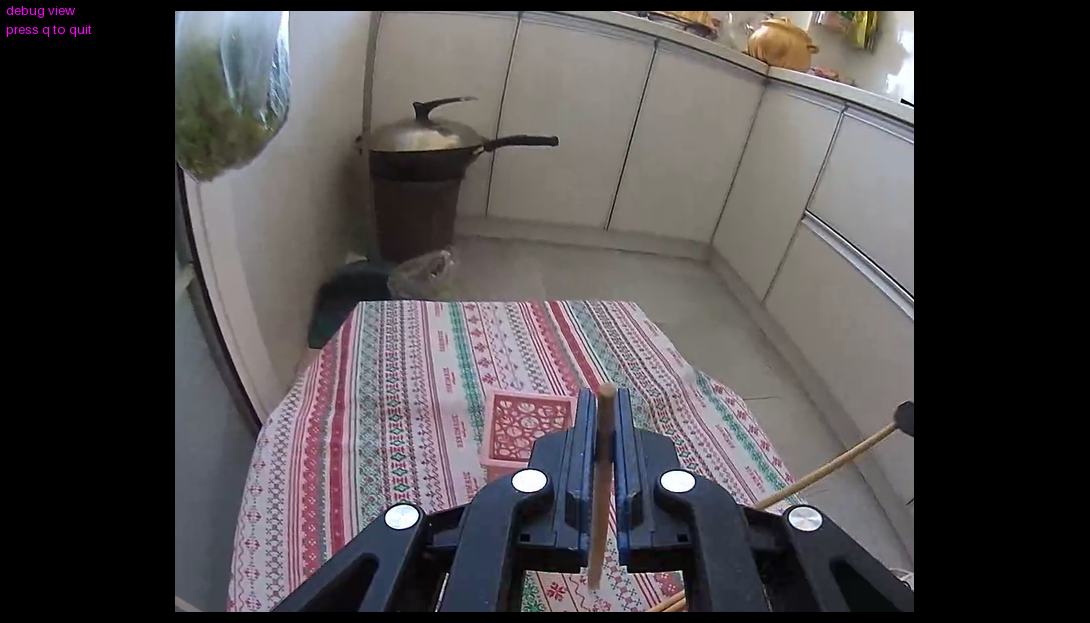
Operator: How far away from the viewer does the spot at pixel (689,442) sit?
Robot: ~44.4 cm
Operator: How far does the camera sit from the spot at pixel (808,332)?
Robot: ~89.3 cm
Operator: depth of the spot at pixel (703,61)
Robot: ~99.0 cm
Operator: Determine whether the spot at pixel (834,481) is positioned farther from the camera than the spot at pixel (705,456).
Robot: yes
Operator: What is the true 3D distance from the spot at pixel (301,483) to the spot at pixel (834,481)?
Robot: ~96.7 cm
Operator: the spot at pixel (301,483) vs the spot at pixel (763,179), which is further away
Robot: the spot at pixel (763,179)
